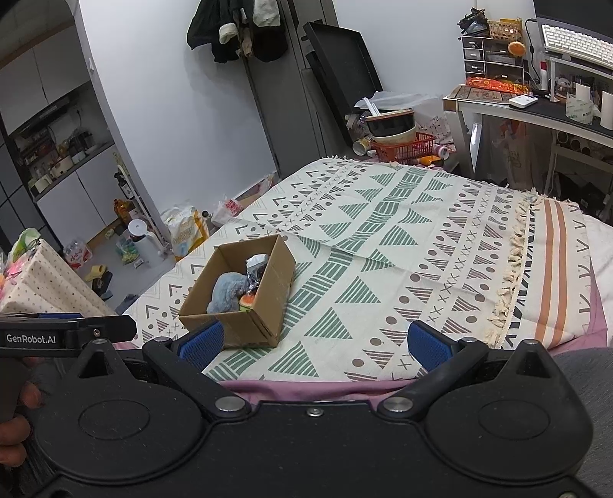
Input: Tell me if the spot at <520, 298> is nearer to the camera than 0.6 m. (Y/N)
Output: Y
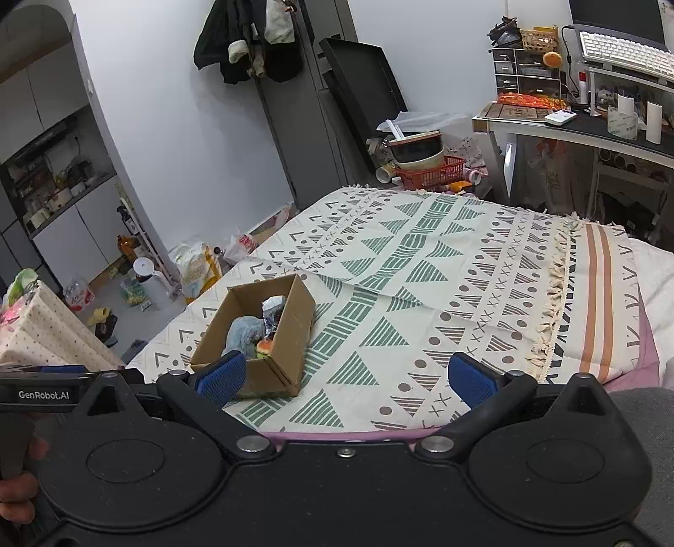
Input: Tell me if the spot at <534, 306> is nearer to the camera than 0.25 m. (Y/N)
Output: N
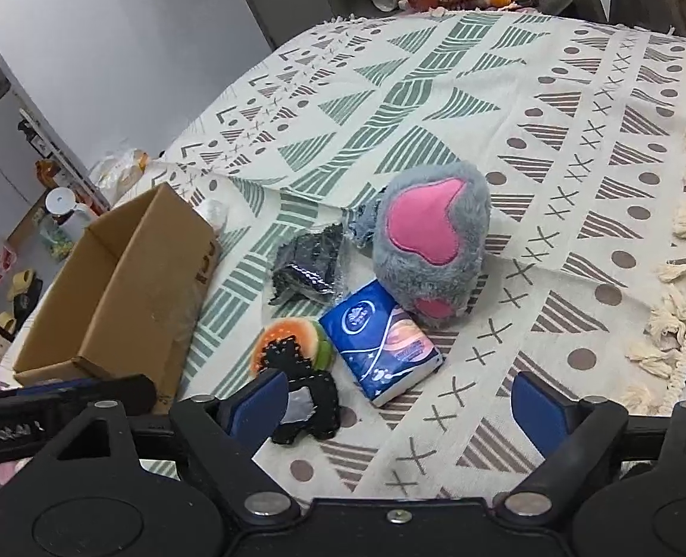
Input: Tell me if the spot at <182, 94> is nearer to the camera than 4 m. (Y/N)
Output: Y
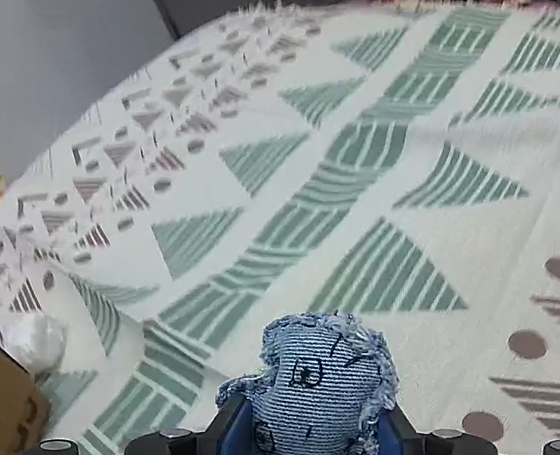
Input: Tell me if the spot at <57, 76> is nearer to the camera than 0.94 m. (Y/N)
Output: N
